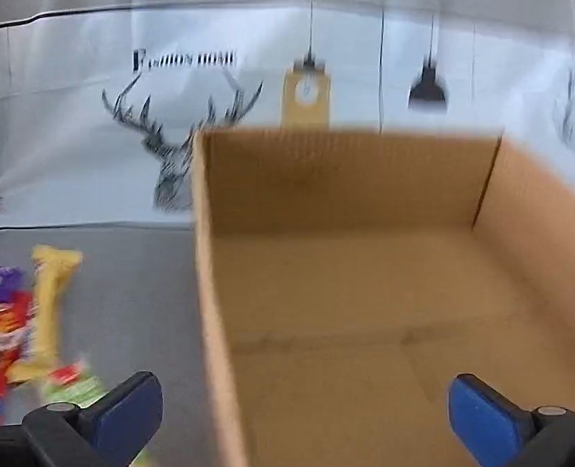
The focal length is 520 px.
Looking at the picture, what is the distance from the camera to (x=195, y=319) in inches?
16.09

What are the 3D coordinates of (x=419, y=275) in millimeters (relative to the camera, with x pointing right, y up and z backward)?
(114, -36, -439)

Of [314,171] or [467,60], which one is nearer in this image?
[314,171]

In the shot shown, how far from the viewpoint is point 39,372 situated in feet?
1.067

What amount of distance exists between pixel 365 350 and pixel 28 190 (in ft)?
1.375

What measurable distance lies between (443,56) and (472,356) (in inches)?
17.30

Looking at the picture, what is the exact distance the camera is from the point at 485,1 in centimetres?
63.5

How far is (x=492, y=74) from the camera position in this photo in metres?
0.662

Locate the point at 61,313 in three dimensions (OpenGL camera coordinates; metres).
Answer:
(-0.185, -0.063, -0.395)

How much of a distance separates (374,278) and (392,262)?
0.098 ft

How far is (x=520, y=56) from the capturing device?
2.173 ft

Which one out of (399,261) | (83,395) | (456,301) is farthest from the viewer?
(399,261)

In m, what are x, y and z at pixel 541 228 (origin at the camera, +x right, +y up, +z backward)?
(0.224, 0.006, -0.423)

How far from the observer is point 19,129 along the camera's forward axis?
1.832 feet

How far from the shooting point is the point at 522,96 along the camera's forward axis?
0.674m

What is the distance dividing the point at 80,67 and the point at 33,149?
0.364ft

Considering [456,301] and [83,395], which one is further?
[456,301]

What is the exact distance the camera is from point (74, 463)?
7.3cm

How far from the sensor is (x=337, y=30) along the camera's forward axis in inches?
24.11

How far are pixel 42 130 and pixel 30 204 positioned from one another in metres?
0.095

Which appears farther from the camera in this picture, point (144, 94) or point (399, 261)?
point (144, 94)

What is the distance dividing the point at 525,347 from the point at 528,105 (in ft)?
1.442

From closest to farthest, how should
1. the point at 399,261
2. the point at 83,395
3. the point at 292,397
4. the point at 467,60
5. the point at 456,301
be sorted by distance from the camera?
1. the point at 83,395
2. the point at 292,397
3. the point at 456,301
4. the point at 399,261
5. the point at 467,60
